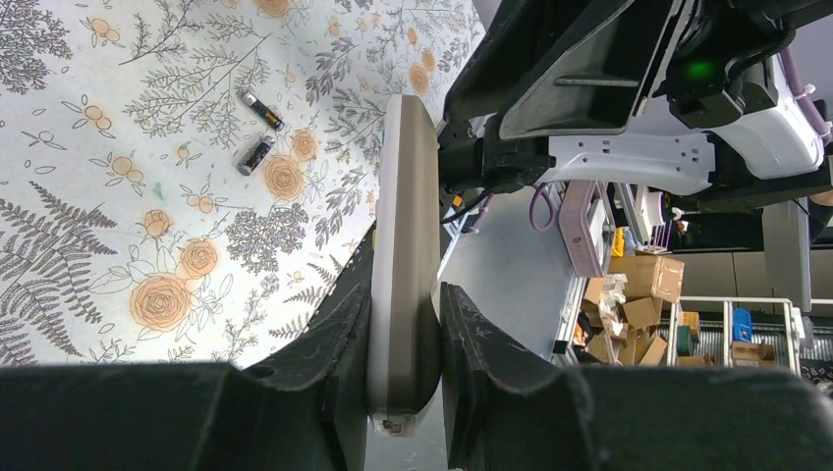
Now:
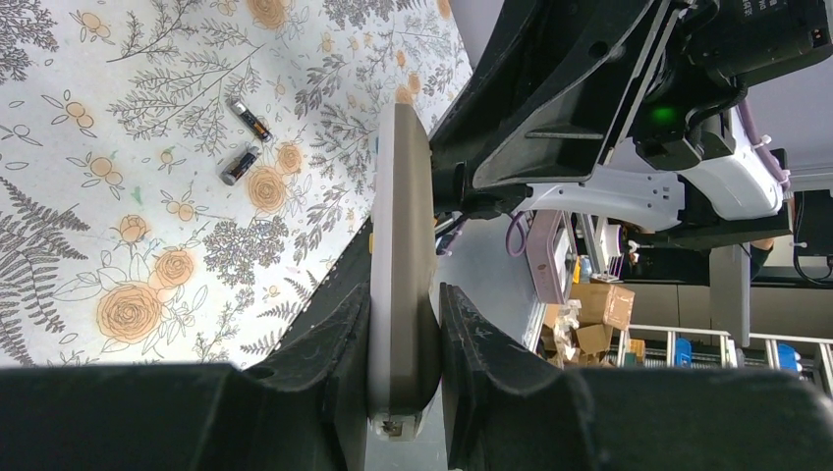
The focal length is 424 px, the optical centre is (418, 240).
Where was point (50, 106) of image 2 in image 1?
[70, 111]
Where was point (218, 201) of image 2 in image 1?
[236, 192]
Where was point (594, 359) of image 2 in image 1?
[644, 334]
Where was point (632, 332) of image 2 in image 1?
[683, 304]
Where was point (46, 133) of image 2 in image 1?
[69, 138]
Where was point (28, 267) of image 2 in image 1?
[64, 264]
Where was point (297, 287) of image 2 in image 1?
[321, 271]
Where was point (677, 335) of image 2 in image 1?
[734, 305]
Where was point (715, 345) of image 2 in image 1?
[778, 314]
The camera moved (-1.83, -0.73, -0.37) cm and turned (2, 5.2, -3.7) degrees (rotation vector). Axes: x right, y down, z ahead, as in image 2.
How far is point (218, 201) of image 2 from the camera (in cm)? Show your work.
Match in image 1: (236, 192)
Lens distortion: small
Without the rotation = (236, 192) rotated by (-2, -5.2, 3.7) degrees = (193, 192)
Parallax in x = 193 - 218 = -25 px
Pixels from centre = 193 - 418 = -225 px
Depth = (focal length · move right - pixels from centre · move ahead) / parallax = (424 · (-1.83) - (-225) · (-0.37)) / (-25) = (-775.92 - 83.25) / (-25) = -859.17 / (-25) = 34.4 cm
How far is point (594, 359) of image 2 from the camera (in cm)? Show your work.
Match in image 1: (644, 334)
Lens distortion: small
Without the rotation = (644, 334) rotated by (-2, -5.2, 3.7) degrees = (592, 358)
Parallax in x = 592 - 594 = -2 px, too small to triangulate
Depth by eye ≈ 342.1 cm
